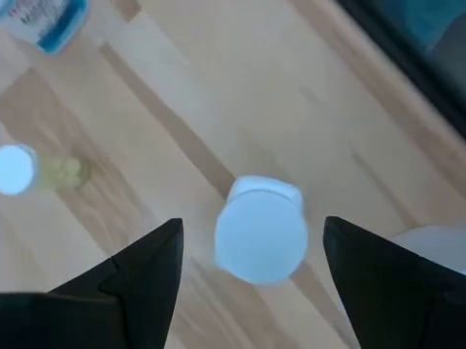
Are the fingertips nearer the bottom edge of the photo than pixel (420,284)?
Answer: No
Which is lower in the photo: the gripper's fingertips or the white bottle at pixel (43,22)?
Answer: The gripper's fingertips
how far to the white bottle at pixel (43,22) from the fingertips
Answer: Roughly 192 mm
